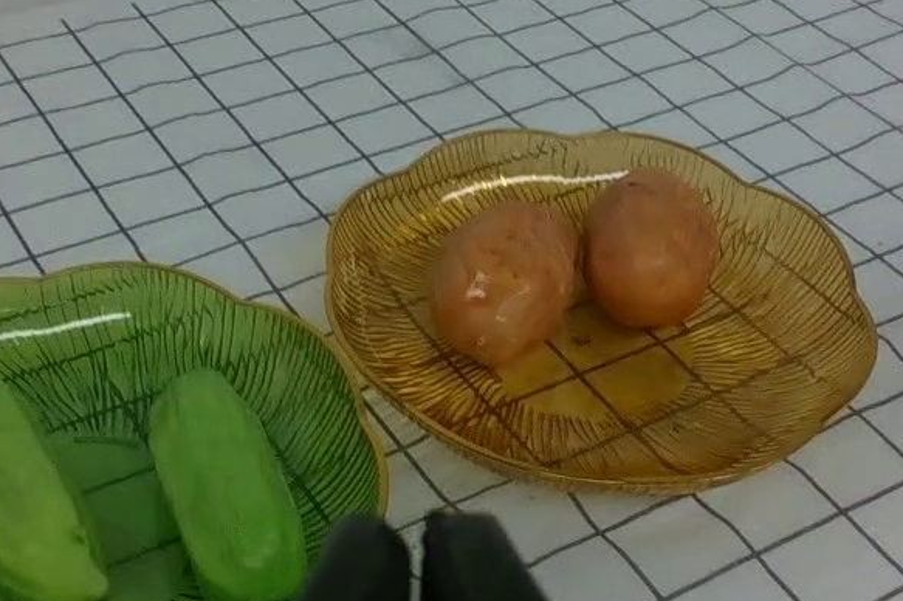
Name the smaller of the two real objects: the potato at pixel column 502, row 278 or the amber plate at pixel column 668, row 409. The potato.
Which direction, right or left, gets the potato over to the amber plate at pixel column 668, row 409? Right.
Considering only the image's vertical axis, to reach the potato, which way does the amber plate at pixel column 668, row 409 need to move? Up.
